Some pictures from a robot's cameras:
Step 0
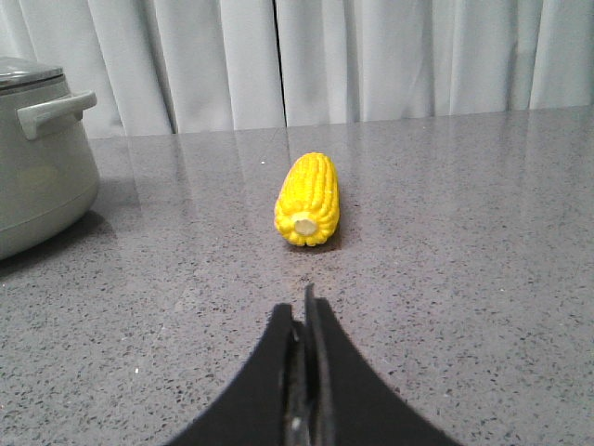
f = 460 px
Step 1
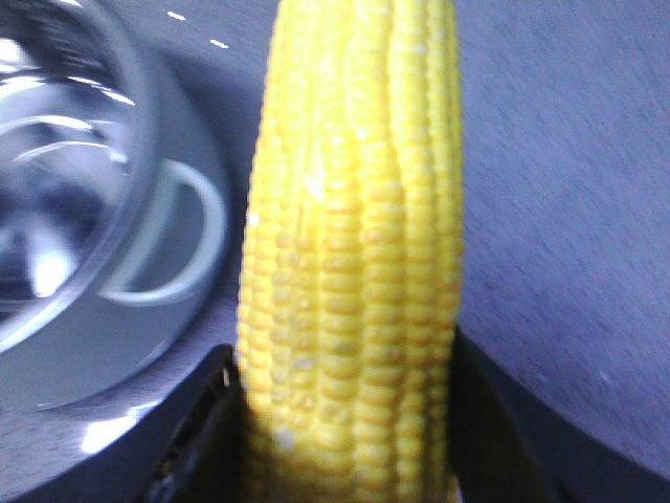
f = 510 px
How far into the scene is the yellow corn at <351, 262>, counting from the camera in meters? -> 0.096m.
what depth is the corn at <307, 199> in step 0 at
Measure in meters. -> 0.348m.
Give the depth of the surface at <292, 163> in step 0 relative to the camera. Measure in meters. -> 0.580m.
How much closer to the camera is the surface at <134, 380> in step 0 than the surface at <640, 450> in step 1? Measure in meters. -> 0.070m.
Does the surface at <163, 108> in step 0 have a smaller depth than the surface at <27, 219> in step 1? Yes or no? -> No.
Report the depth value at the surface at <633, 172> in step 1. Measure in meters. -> 0.370m.
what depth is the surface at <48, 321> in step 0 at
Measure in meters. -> 0.303m.
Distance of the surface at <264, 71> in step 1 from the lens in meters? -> 0.414m.
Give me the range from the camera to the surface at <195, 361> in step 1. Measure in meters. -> 0.344m.
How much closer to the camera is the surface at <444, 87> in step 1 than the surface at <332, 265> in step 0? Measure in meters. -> 0.231m.
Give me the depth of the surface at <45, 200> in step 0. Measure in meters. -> 0.379m.
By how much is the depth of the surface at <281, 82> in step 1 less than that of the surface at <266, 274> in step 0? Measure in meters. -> 0.228m.
